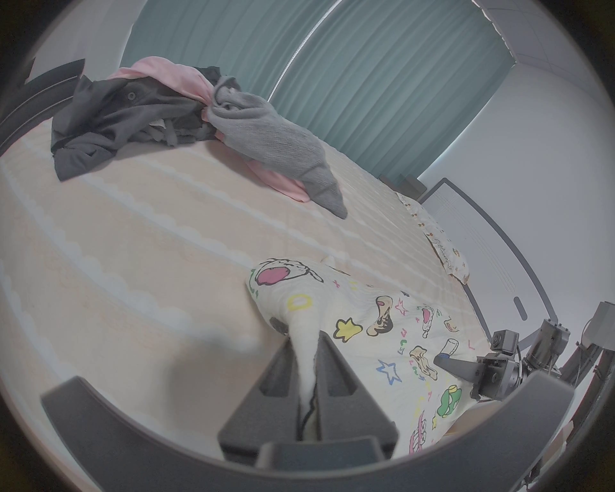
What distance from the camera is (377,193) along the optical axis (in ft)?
2.59

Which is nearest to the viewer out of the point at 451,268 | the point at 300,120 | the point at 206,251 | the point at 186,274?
the point at 186,274

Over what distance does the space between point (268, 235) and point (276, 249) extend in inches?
0.85

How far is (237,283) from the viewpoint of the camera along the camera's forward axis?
0.14m

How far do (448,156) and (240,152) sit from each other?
2.00m

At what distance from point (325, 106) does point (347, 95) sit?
0.646ft

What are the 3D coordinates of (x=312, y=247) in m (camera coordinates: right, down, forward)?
(0.008, 0.002, 0.233)

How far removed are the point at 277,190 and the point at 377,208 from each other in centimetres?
44.2

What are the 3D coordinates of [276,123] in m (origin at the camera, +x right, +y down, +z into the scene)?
(-0.042, -0.176, 0.202)

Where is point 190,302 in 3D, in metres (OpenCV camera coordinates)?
(-0.089, 0.043, 0.108)

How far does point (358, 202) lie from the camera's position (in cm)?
48.8

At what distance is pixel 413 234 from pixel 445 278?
0.25m

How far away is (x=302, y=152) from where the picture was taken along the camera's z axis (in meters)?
0.24

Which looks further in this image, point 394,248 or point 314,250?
point 394,248

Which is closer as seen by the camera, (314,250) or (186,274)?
(186,274)

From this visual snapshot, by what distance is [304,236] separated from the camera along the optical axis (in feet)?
0.79

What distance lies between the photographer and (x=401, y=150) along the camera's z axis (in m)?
1.35

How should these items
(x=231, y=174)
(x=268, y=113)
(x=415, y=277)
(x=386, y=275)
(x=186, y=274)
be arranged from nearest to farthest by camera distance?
(x=186, y=274) < (x=268, y=113) < (x=231, y=174) < (x=386, y=275) < (x=415, y=277)

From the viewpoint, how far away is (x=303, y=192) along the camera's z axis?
11.63 inches

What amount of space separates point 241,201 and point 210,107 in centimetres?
18.4

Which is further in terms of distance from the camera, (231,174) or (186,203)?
(231,174)

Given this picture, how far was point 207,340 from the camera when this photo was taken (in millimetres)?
98

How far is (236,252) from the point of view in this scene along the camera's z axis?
161 millimetres
